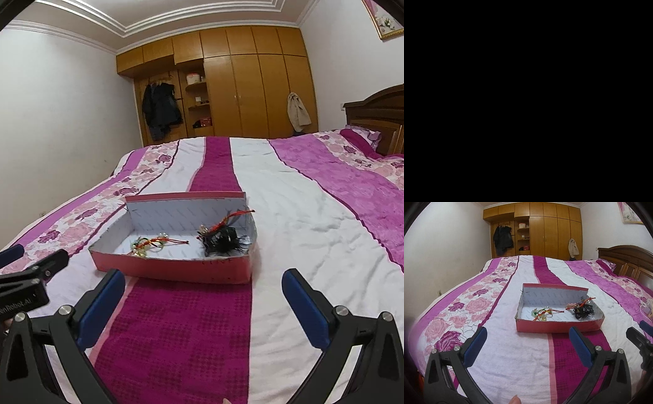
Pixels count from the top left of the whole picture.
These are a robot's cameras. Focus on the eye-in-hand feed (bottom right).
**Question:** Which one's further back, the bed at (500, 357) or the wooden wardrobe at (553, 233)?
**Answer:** wooden wardrobe

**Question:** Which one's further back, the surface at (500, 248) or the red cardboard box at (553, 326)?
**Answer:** surface at (500, 248)

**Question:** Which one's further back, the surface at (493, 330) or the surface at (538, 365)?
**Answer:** surface at (493, 330)

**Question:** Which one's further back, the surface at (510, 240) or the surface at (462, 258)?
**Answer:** surface at (510, 240)

